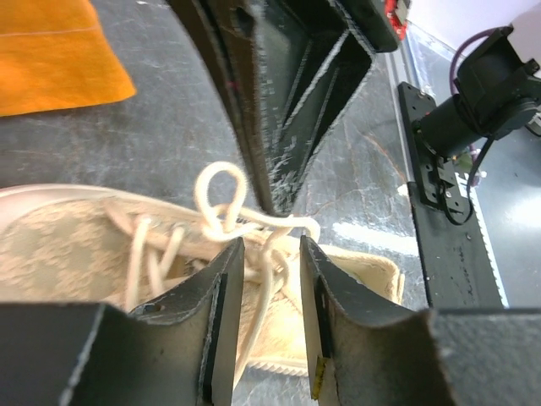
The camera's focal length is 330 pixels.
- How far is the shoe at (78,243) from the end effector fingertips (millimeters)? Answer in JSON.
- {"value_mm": 100}
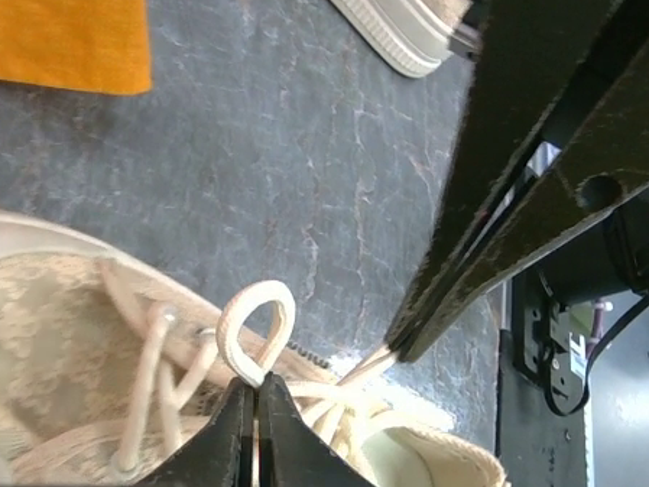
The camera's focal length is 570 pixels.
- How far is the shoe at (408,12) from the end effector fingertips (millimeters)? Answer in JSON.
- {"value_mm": 340}
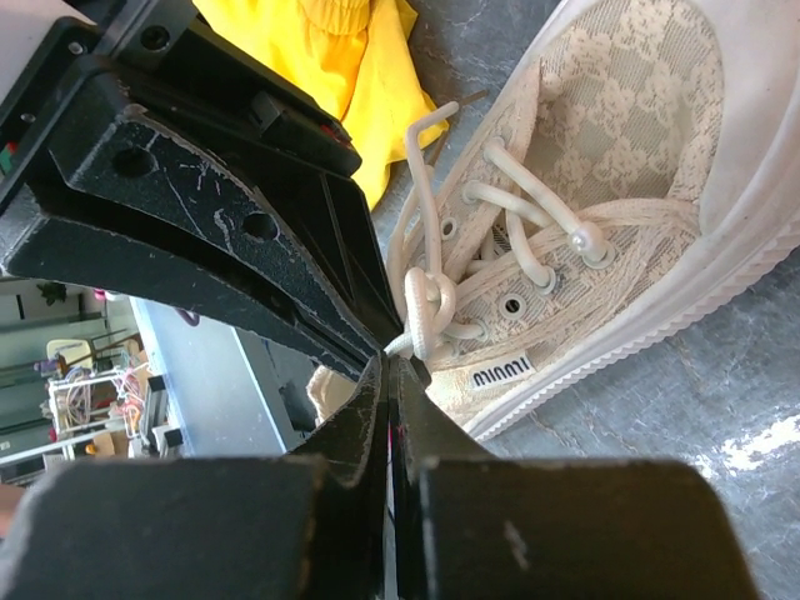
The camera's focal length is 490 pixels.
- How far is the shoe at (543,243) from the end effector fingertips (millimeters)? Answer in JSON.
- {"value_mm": 60}
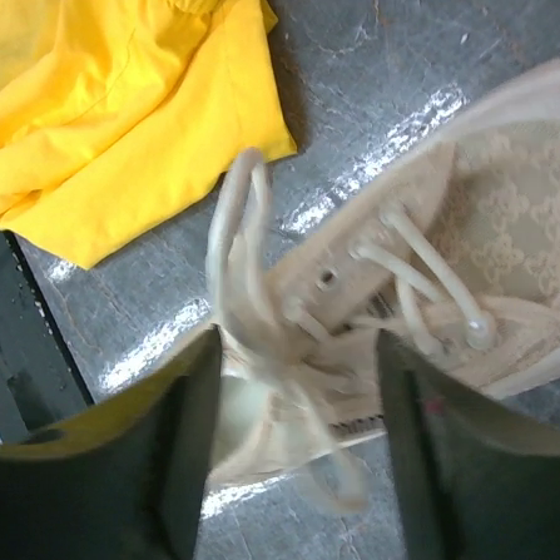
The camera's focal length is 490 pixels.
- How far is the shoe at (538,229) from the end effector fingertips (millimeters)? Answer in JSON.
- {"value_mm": 87}
